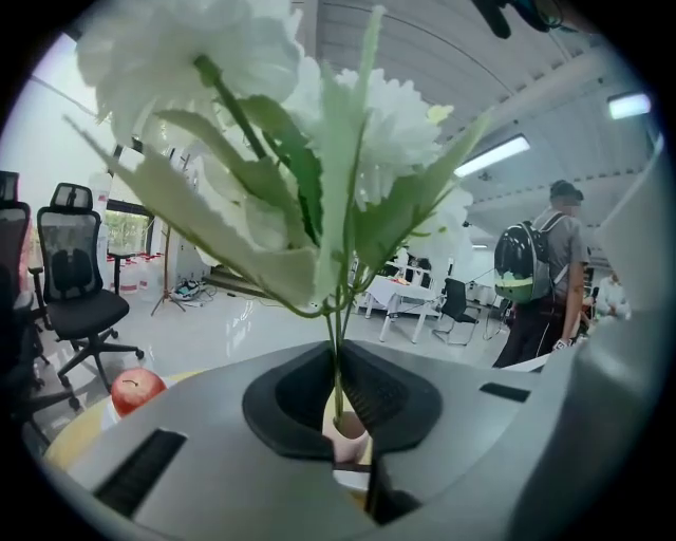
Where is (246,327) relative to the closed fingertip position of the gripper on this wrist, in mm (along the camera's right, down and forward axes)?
(-988, 624, 1442)

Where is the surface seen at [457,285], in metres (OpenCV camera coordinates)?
(1.826, 0.306, 2.041)

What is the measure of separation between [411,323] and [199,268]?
3.793m

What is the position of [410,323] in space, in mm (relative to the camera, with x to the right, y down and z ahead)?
(1350, 1065, 2649)

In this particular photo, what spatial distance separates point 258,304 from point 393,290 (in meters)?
1.860

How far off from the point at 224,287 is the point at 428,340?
336.9 cm

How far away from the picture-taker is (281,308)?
224.8cm

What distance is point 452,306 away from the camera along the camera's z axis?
2.086m

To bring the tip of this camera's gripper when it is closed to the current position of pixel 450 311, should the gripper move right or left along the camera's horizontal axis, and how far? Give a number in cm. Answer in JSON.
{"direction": "right", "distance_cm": 176.5}

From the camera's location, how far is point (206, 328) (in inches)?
50.04

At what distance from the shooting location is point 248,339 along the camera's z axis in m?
1.366

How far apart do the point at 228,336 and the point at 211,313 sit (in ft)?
1.612

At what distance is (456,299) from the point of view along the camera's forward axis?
6.672ft

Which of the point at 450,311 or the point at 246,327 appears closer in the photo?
the point at 246,327

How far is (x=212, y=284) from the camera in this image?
2285 mm

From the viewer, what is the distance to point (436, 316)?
10.222 feet

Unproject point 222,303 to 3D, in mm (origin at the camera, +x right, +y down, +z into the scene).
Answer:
(-1522, 515, 1842)

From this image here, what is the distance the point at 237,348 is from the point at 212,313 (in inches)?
27.03

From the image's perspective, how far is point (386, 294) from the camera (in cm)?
189.1

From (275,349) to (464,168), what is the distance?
10.177 ft

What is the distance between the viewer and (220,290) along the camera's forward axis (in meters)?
2.212
